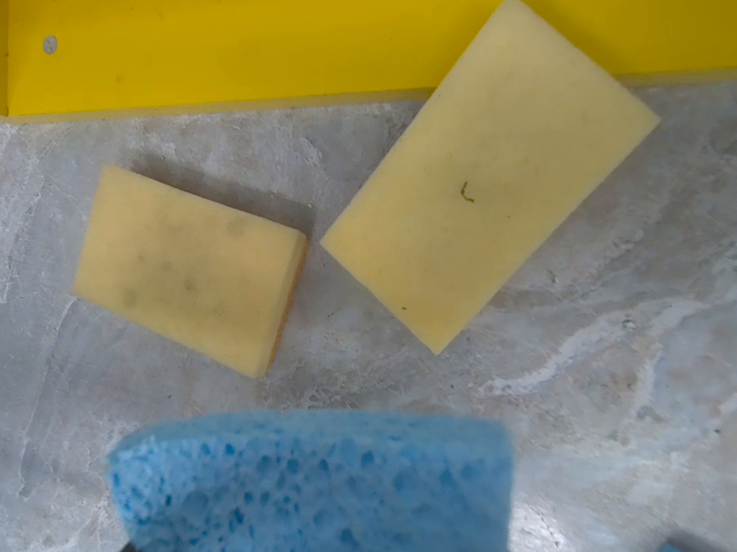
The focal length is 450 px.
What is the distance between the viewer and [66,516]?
0.823 feet

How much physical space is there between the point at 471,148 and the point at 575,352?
9.5 centimetres

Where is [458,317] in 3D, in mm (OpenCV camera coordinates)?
(36, 17, 195)

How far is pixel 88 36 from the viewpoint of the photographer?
234mm

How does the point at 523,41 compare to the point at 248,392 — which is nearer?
the point at 523,41

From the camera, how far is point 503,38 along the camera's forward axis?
182mm

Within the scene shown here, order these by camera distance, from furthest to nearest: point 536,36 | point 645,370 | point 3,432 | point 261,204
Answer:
point 3,432 > point 261,204 > point 645,370 > point 536,36

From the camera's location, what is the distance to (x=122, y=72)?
0.761ft

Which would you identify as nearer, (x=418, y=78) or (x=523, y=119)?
(x=523, y=119)

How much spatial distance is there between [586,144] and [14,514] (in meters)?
0.367

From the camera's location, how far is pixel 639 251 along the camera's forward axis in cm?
20.5

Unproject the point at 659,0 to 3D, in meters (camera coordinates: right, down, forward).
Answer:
(0.109, -0.099, 0.193)

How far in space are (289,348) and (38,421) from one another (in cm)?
17.2

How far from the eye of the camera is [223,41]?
0.730 ft

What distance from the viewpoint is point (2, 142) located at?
25.9 centimetres

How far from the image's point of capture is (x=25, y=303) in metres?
0.256

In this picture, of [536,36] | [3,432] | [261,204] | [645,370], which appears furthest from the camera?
[3,432]

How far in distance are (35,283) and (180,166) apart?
0.391ft

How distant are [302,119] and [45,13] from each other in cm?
16.1

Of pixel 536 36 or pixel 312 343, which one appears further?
pixel 312 343

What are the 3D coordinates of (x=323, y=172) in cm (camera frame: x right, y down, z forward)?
(-2.4, -4.8, 22.6)

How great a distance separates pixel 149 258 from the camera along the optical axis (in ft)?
0.719

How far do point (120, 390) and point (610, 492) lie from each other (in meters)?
0.252
